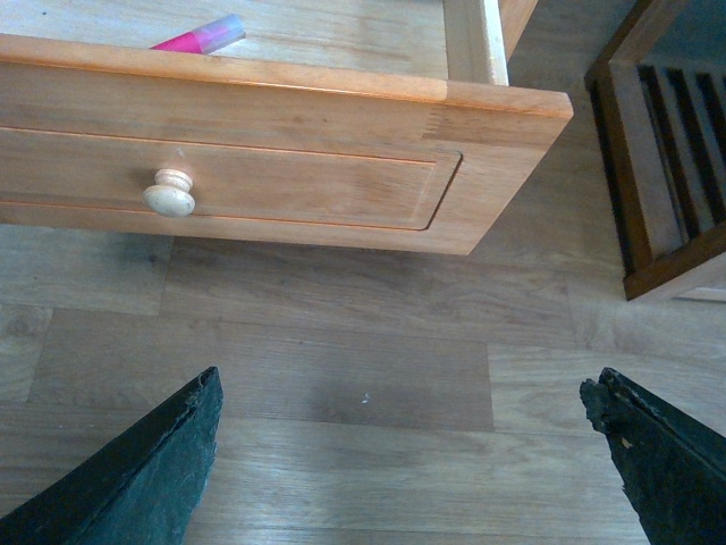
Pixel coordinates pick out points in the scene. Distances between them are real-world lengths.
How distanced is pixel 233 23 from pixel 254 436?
15.95 inches

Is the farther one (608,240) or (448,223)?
(608,240)

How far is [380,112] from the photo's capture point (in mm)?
190

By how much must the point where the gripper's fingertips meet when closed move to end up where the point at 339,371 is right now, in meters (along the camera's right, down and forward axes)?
(-0.037, 0.089, 0.440)

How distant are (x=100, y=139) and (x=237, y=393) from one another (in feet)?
1.212

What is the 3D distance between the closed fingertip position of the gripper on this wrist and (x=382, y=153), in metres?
0.141

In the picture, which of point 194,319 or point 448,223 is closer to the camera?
point 448,223

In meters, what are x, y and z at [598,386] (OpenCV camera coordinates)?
(0.052, 0.024, 0.100)

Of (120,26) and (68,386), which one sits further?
(68,386)

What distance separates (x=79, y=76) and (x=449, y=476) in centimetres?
49.6

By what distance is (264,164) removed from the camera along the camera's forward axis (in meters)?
0.224

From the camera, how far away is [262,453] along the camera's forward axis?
1.635ft

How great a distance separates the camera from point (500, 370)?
0.561 meters

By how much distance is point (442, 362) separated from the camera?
557mm

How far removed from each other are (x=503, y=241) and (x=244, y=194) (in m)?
0.461

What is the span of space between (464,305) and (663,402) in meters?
0.508

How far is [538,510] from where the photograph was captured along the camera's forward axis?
0.505 m

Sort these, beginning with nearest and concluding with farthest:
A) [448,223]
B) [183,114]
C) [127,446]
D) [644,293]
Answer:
[127,446] < [183,114] < [448,223] < [644,293]

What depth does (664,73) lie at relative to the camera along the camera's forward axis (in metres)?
0.724

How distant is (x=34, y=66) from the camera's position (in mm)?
172

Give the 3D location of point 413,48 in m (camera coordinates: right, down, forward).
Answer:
(0.037, -0.174, 0.340)

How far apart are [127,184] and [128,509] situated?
21.7 centimetres

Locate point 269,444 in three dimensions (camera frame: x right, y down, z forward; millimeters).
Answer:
(-106, 186, 503)

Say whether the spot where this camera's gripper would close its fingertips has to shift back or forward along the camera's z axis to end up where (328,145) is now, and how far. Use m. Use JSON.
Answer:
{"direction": "forward", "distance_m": 0.110}

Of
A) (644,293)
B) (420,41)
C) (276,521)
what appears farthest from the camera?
(644,293)

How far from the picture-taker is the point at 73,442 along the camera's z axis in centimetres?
48.4

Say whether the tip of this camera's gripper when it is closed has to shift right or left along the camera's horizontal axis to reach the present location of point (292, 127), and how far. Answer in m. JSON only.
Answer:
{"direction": "left", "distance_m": 0.040}
